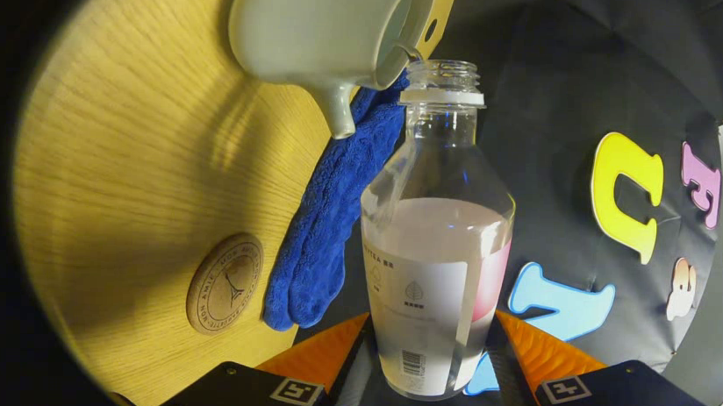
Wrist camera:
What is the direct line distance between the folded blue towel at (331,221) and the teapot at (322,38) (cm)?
around 26.1 centimetres
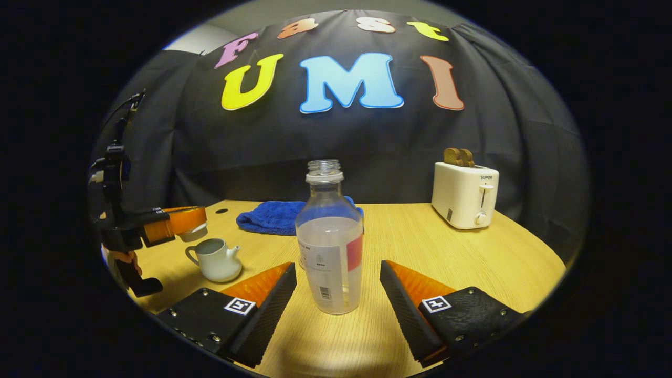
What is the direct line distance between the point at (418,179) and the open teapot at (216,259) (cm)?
around 60.5 centimetres
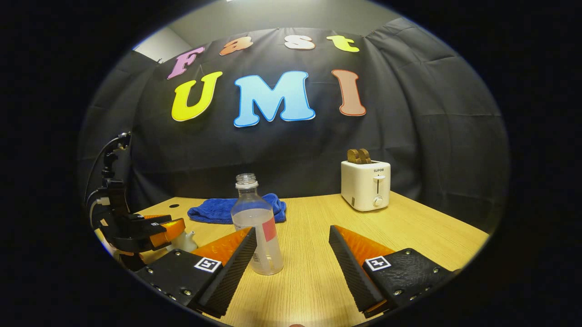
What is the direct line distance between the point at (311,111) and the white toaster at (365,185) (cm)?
around 43.3 centimetres
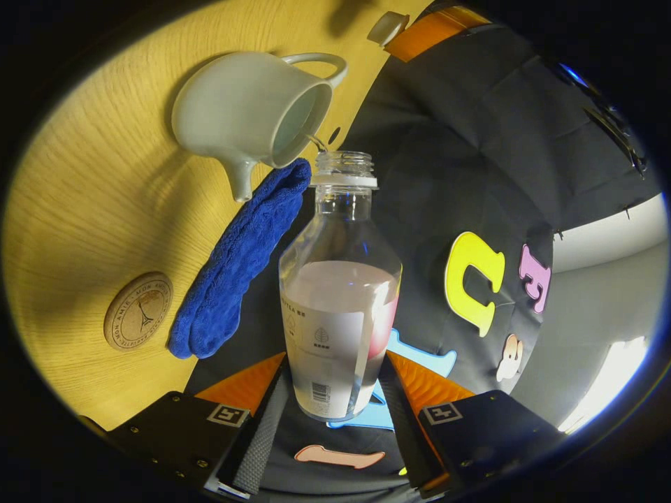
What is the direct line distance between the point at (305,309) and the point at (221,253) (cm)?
around 23.1 centimetres
